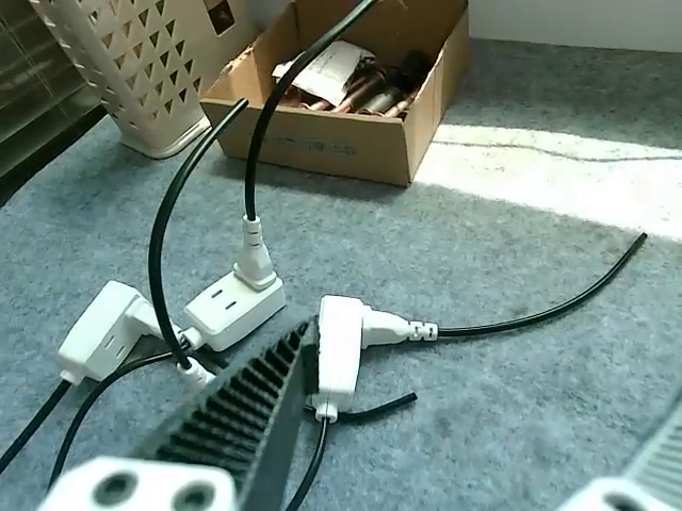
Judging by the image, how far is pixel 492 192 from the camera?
0.962ft

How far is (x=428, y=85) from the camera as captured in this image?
30.0 centimetres

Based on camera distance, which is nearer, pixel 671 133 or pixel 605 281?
pixel 605 281

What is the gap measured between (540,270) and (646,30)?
0.738 ft

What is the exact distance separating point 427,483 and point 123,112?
32.1cm

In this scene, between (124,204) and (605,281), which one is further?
(124,204)

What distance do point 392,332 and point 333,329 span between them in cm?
3.0

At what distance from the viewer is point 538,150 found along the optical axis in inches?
12.14

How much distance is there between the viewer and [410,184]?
1.016 feet

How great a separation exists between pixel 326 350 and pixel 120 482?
0.14 metres

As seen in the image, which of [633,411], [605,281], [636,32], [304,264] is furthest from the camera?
[636,32]

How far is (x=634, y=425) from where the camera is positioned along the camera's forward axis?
7.79 inches

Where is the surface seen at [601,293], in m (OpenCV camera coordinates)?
(0.128, 0.019, 0.238)

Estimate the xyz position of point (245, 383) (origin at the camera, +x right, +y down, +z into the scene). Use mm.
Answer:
(-19, 26, 99)

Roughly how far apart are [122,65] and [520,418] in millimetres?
316

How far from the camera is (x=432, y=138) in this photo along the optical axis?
1.097 feet

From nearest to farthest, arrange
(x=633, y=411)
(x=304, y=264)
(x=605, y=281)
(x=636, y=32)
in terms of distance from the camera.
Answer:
(x=633, y=411)
(x=605, y=281)
(x=304, y=264)
(x=636, y=32)

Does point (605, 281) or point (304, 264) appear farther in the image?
point (304, 264)

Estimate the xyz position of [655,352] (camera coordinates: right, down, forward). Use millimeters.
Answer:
(140, 43, 214)

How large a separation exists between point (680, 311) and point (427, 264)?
120 millimetres

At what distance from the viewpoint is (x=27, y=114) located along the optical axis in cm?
40.6

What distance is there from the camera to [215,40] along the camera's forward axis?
1.224 ft

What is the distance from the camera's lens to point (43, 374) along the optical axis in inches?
10.60
